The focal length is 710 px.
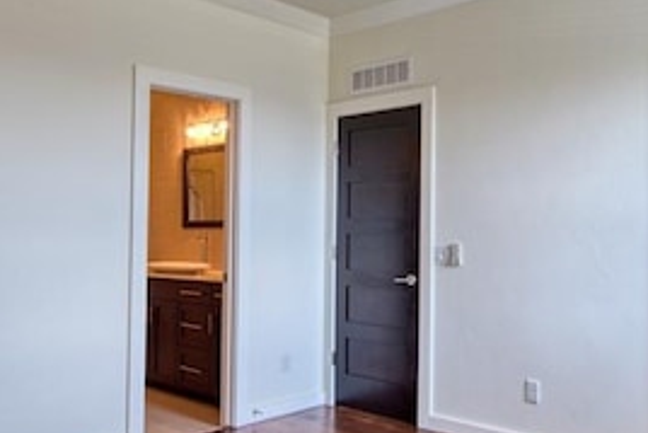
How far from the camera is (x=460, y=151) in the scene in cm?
424

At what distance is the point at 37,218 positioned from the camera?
365cm

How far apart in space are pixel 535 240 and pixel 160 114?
3727mm

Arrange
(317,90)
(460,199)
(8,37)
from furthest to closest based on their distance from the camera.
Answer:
(317,90)
(460,199)
(8,37)

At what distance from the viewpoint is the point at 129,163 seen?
3.99 m

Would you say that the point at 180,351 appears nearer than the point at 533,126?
No

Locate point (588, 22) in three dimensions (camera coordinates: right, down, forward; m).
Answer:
(1.41, -1.03, 3.64)

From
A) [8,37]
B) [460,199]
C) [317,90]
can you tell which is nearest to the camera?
[8,37]

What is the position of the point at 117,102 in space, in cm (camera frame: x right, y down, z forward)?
(-110, -62, 394)

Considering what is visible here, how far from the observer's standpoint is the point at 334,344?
16.5 feet

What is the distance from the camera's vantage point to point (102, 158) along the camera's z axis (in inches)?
153

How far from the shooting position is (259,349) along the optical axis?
4.67 metres

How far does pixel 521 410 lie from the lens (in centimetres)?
391

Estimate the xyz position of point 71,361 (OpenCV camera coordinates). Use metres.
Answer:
(-1.28, 0.74, 3.78)

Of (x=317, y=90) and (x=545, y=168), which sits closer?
(x=545, y=168)

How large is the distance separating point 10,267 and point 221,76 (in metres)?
1.66

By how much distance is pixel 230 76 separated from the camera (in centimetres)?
449

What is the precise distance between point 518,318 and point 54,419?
8.17ft

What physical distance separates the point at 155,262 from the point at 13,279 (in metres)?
2.75

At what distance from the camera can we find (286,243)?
4.83m

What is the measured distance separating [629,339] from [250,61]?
281 cm

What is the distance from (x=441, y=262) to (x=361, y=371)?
3.40ft
